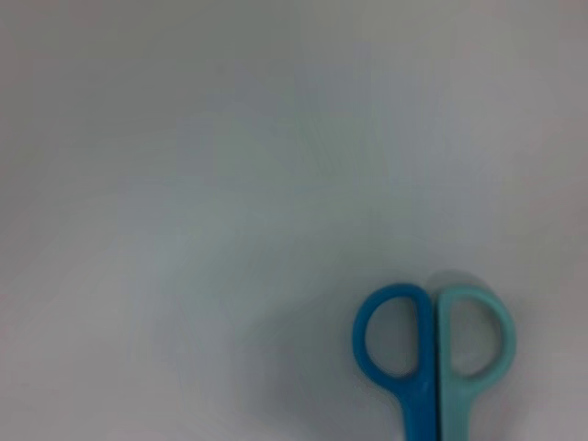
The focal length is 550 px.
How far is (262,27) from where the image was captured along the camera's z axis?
193mm

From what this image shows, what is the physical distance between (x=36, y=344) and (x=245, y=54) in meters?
0.118

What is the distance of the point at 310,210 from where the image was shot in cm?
18.7

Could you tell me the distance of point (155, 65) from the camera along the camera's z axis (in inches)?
7.52

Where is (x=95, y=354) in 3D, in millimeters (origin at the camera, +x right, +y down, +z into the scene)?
(-66, 43, 181)

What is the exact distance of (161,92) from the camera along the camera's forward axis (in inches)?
7.49

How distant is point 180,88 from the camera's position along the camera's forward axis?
0.625 ft

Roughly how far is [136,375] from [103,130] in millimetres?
82

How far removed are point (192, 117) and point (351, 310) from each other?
8.4 centimetres

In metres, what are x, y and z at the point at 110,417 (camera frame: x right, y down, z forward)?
(-0.061, 0.063, 0.180)

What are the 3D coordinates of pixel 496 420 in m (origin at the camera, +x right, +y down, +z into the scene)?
(0.064, 0.064, 0.182)

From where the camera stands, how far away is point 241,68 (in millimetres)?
192

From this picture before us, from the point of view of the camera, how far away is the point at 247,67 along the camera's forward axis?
0.629 feet

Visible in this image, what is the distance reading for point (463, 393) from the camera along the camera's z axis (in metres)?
0.177

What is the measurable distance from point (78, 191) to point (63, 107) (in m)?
0.029

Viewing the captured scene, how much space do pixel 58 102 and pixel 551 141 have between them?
6.60 inches

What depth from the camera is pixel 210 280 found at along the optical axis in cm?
18.4

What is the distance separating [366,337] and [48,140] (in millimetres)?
125
